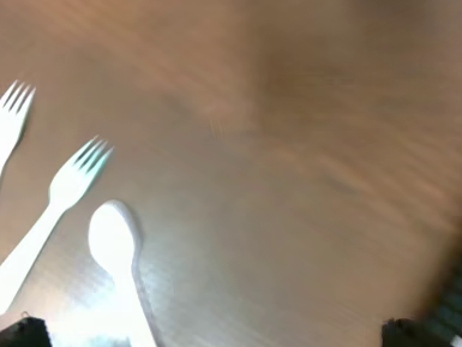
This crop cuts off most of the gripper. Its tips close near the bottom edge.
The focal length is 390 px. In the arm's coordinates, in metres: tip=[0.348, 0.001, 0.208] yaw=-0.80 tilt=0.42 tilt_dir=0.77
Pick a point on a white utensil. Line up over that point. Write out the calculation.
White utensil: pixel (114, 241)
Spot straight below the gripper: (210, 233)
Error right in the image ≈ -0.076 m
Error up in the image ≈ -0.007 m
Image right, in the arm's axes = (cos(yaw), sin(yaw)) = (cos(-0.80), sin(-0.80)) = (0.697, -0.717)
Image up, in the arm's axes = (-sin(yaw), cos(yaw)) = (0.717, 0.697)
Move = error right × image right + error up × image up = -0.076 × (0.697, -0.717) + (-0.007) × (0.717, 0.697) = (-0.058, 0.050) m
Target = tip + move = (0.348, 0.001) + (-0.058, 0.050) = (0.290, 0.051) m
Distance to move = √((-0.058)² + 0.050²) = 0.077 m
Lined up before the move (within 0.02 m)? 0.077 ≥ 0.02, so no
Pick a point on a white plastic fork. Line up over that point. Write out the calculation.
White plastic fork: pixel (79, 171)
Spot straight below the gripper: (210, 233)
Error right in the image ≈ -0.105 m
Error up in the image ≈ 0.050 m
Image right, in the arm's axes = (cos(yaw), sin(yaw)) = (cos(-0.80), sin(-0.80)) = (0.697, -0.717)
Image up, in the arm's axes = (-sin(yaw), cos(yaw)) = (0.717, 0.697)
Move = error right × image right + error up × image up = -0.105 × (0.697, -0.717) + 0.050 × (0.717, 0.697) = (-0.037, 0.110) m
Target = tip + move = (0.348, 0.001) + (-0.037, 0.110) = (0.311, 0.111) m
Distance to move = √((-0.037)² + 0.110²) = 0.116 m
Lined up before the move (within 0.02 m)? 0.116 ≥ 0.02, so no
